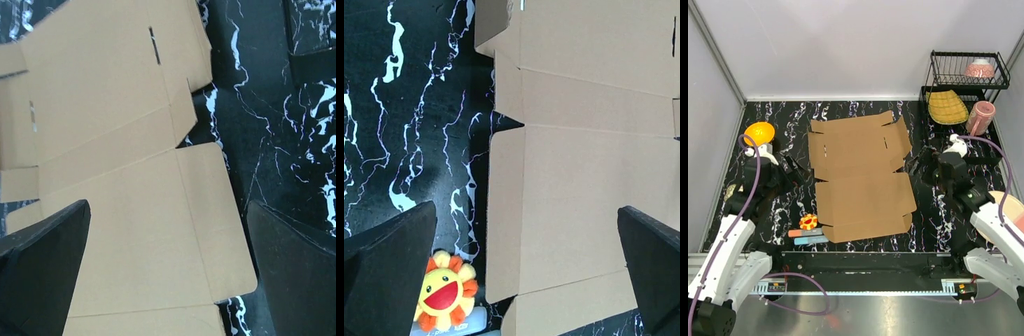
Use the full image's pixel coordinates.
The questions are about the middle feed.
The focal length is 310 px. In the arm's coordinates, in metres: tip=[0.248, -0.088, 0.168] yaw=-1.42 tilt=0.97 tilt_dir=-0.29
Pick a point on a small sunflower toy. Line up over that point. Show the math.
Small sunflower toy: pixel (444, 291)
Going straight down, the gripper lands at: (438, 185)
Gap right in the image ~ 0.000 m
Gap up in the image ~ -0.091 m
Image right, in the arm's axes = (cos(yaw), sin(yaw)) = (cos(-1.42), sin(-1.42)) = (0.150, -0.989)
Image up, in the arm's axes = (-sin(yaw), cos(yaw)) = (0.989, 0.150)
Move = gap right * image right + gap up * image up = 0.000 * (0.150, -0.989) + (-0.091) * (0.989, 0.150) = (-0.090, -0.014) m
Target = tip + move = (0.248, -0.088) + (-0.090, -0.014) = (0.158, -0.102) m
Length of the move = sqrt((-0.090)**2 + (-0.014)**2) = 0.091 m
Lined up to begin with (within 0.02 m)? 0.091 >= 0.02, so no
